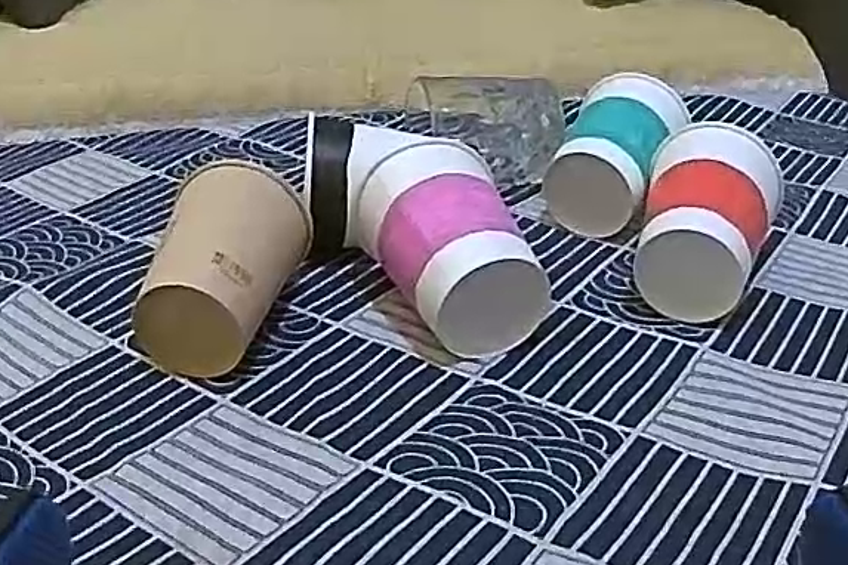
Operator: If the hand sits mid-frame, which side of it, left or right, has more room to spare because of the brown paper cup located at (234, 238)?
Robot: right
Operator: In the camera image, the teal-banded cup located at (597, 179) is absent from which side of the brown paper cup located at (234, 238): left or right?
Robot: left
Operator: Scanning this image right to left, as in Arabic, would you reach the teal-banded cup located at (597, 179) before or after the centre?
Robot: before
